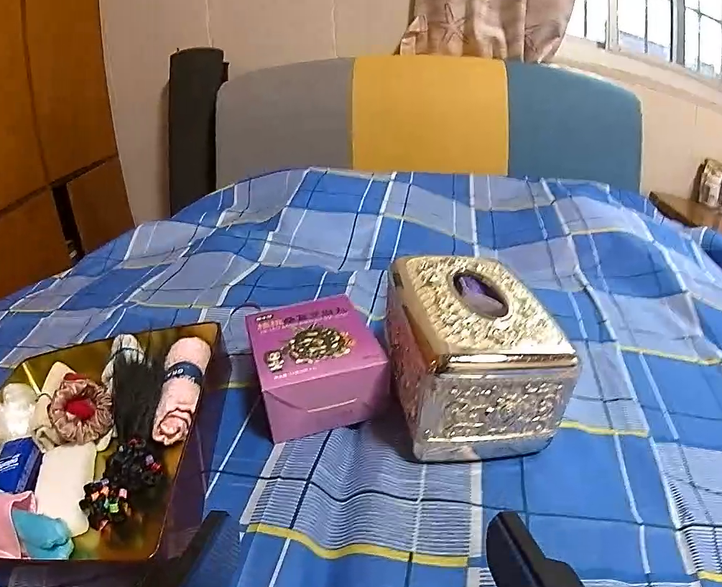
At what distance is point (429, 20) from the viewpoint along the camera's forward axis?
1.10 metres

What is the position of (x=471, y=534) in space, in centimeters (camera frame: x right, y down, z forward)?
(7.4, 15.5, 25.1)

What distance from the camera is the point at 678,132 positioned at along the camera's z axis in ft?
3.77

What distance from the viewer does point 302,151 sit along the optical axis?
1098 mm

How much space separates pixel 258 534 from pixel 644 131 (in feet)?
5.06

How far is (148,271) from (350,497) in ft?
1.98

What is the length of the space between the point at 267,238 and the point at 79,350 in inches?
15.16

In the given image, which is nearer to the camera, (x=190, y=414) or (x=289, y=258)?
(x=190, y=414)

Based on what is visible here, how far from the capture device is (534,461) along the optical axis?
1.047 ft

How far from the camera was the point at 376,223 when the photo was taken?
2.524 ft

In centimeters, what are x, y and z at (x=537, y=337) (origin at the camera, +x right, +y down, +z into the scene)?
(12.5, 2.7, 29.5)

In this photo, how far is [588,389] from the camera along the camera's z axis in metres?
0.40

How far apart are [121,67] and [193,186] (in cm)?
61.1

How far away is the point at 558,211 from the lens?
80.1 centimetres

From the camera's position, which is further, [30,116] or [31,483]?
[30,116]

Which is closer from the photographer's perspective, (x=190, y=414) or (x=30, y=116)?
(x=190, y=414)

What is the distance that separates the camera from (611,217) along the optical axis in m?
0.73
